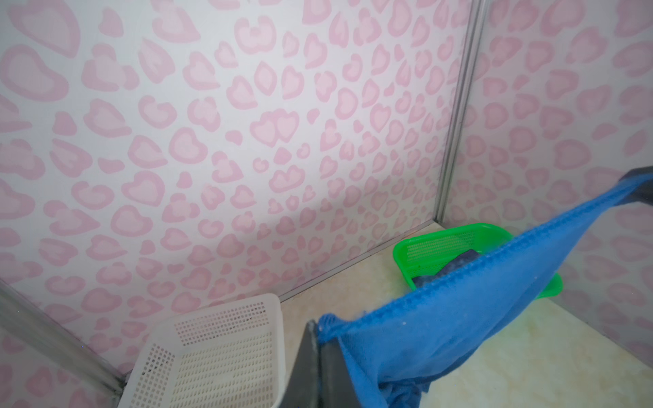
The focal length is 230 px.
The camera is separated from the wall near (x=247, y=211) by 60.1 cm.
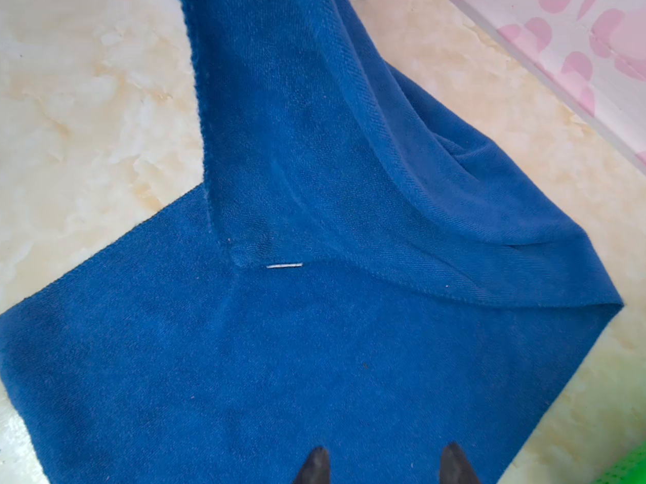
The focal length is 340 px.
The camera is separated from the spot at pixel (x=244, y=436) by 21.6 cm.
